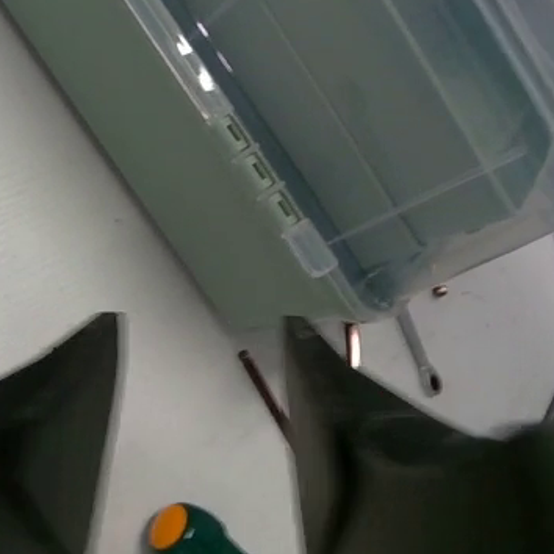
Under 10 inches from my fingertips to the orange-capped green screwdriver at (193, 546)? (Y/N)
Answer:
Y
